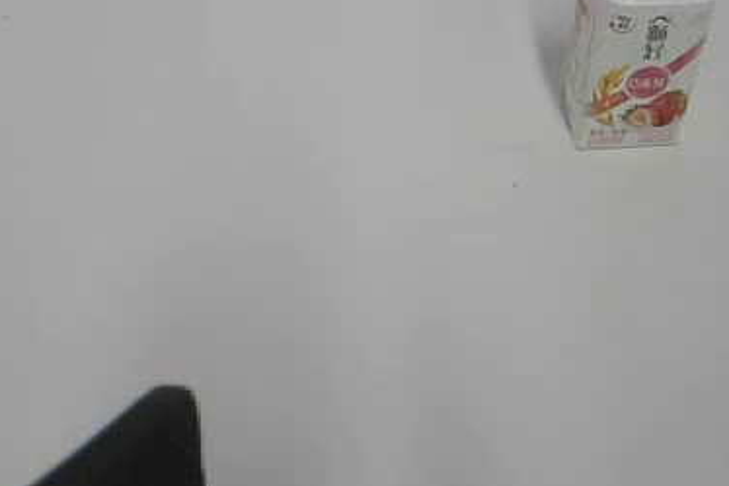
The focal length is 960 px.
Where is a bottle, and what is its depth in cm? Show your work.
Location: (636, 47)
Edges: (575, 14), (711, 28)
Size in the image = sqrt((711 - 575)**2 + (28 - 14)**2) = 137 px
Physical size ~ 6.0 cm
Depth = focal length * physical size / size in the image = 960 * 6.0 / 137 = 42.0 cm
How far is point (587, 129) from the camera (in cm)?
46.6
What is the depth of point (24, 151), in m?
0.472
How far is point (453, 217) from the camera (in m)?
0.449
